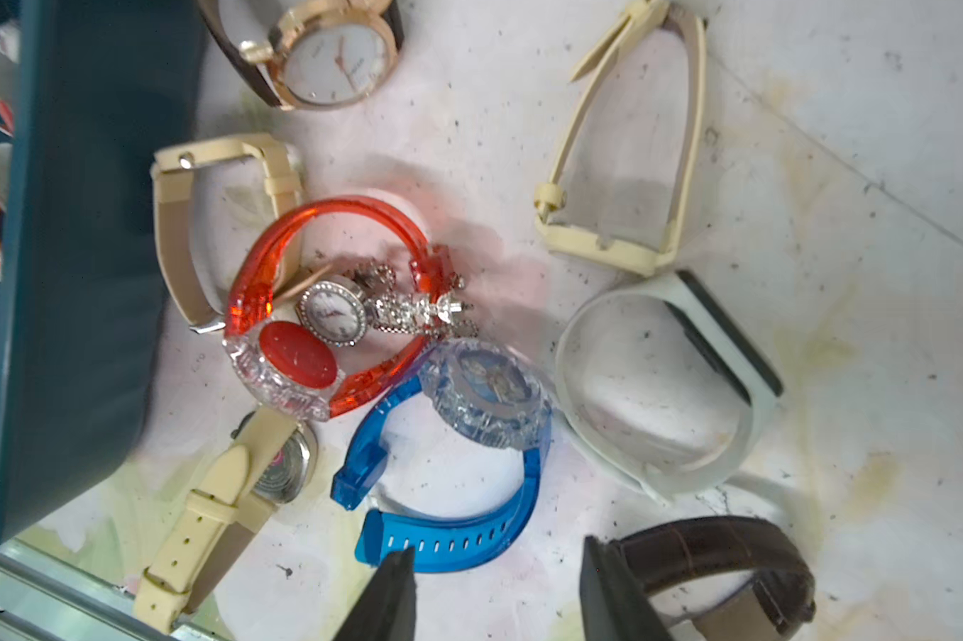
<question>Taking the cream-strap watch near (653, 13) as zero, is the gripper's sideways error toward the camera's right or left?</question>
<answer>left</answer>
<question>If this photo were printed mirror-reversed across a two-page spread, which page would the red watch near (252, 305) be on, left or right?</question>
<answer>right</answer>
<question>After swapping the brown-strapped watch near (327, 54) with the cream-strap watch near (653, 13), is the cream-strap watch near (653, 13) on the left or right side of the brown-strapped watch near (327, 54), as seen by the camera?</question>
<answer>left</answer>
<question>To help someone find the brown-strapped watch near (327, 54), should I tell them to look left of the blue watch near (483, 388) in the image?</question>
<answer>yes</answer>
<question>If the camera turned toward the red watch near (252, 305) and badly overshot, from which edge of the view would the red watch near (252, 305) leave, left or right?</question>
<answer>right</answer>
